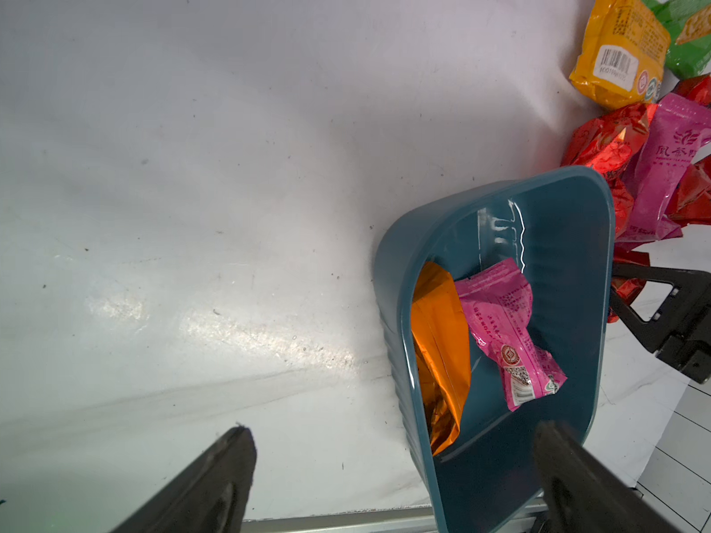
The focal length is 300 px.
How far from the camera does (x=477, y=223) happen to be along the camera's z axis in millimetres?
218

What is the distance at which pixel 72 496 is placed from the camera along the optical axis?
0.165 meters

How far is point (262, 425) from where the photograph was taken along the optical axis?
0.645ft

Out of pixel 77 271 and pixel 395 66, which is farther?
pixel 395 66

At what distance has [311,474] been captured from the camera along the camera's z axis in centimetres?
22.4

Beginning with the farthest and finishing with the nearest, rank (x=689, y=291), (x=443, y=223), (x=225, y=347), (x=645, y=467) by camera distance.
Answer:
(x=645, y=467)
(x=689, y=291)
(x=225, y=347)
(x=443, y=223)

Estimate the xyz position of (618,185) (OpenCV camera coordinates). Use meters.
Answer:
(0.216, -0.062, 0.229)

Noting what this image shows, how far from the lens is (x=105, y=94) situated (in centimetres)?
12.7

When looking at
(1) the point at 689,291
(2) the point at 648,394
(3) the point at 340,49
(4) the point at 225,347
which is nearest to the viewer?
(3) the point at 340,49

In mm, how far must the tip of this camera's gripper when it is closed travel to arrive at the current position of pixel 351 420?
143

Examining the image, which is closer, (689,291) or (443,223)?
(443,223)

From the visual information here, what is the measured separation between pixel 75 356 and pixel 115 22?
0.443 ft

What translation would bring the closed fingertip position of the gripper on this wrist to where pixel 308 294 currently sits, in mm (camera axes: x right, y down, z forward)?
(-35, -34, 88)

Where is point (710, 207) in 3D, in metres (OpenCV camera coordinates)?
(0.337, -0.053, 0.257)

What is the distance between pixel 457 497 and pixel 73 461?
0.828 ft

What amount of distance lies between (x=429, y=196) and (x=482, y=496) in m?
0.233

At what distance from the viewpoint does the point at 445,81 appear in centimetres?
17.8

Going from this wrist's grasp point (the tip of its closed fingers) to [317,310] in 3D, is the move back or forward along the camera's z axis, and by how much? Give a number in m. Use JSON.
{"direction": "forward", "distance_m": 0.093}

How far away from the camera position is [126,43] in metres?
0.125

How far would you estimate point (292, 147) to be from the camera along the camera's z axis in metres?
0.158

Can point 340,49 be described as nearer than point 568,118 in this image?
Yes

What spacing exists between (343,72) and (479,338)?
0.189m

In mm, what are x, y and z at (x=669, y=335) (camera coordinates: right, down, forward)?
(223, 46, 195)

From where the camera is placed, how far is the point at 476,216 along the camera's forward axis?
0.708 feet

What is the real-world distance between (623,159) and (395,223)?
0.191m

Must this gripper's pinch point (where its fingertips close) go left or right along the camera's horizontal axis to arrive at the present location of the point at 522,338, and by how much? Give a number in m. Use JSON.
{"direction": "right", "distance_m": 0.111}

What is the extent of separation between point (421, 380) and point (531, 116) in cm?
19.6
